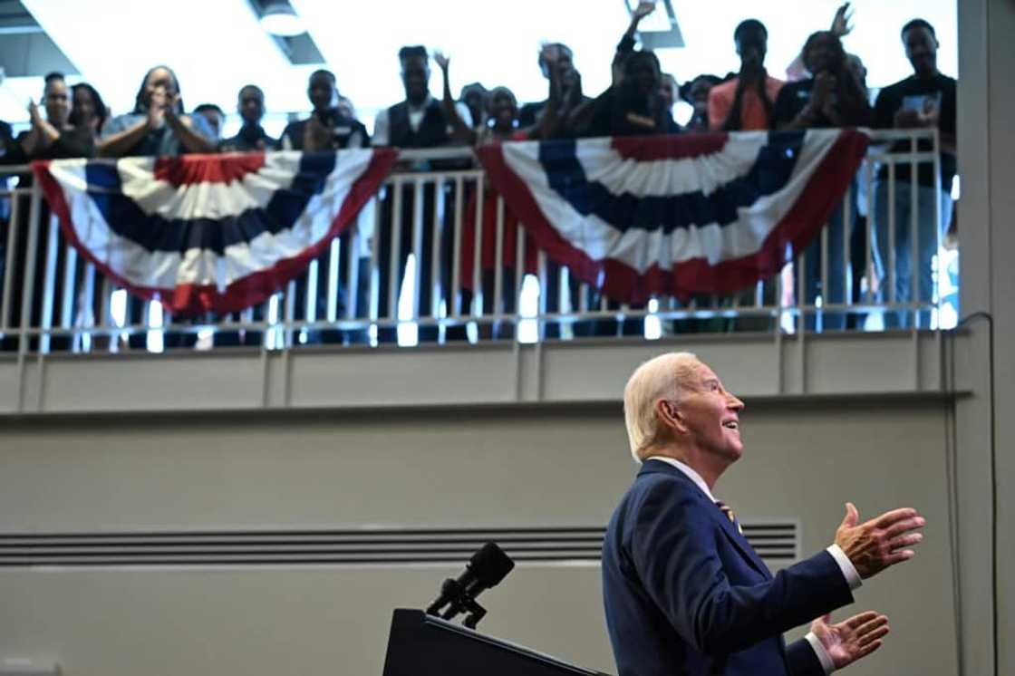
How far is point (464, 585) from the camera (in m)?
3.40
